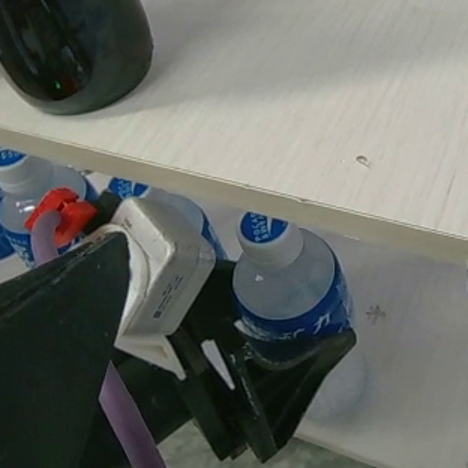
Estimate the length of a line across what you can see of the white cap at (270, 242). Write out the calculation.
Physical span: about 3.2 cm
Opposite edges: (239, 234), (300, 250)
Span in the image = sqrt((300 - 239)^2 + (250 - 234)^2) = 63 px
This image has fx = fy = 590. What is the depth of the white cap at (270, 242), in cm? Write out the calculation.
Distance = focal length * physical span / span in the image = 590 * 3.2 / 63 = 30.0 cm
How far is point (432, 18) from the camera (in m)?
0.265
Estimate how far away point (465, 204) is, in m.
0.192
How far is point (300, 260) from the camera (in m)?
0.305
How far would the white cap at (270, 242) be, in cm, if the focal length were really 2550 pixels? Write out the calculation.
Distance = focal length * physical span / span in the image = 2550 * 3.2 / 63 = 129.5 cm
